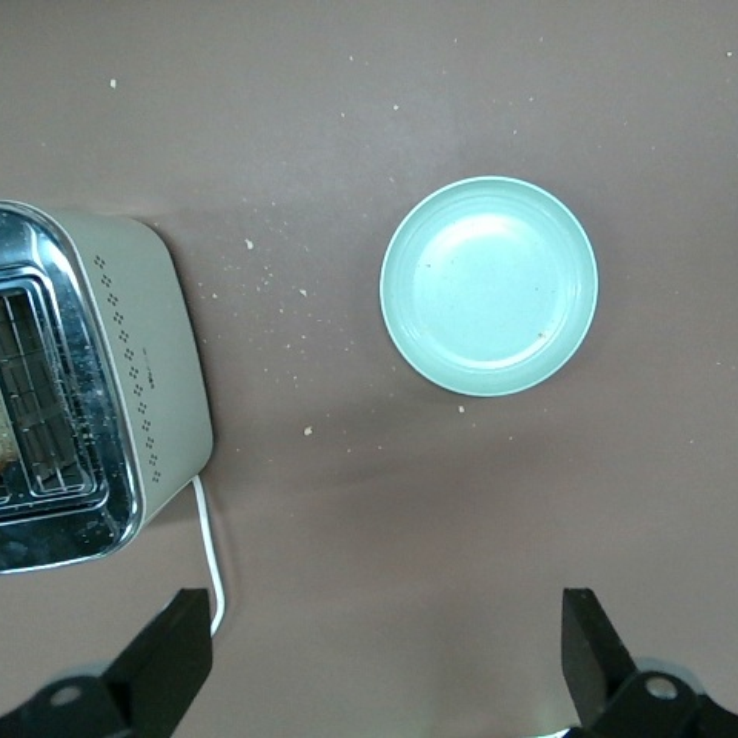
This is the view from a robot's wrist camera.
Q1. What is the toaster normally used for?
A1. It is used for browning slices of bread with heat.

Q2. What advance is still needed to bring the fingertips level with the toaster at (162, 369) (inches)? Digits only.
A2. 12.3

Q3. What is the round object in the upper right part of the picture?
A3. A light turquoise plate

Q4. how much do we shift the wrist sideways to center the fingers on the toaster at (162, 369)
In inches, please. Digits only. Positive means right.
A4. -7.9

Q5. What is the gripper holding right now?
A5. Nothing, it's empty

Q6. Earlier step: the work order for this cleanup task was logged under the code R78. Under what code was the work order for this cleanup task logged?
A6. The work order was logged under the code R78.

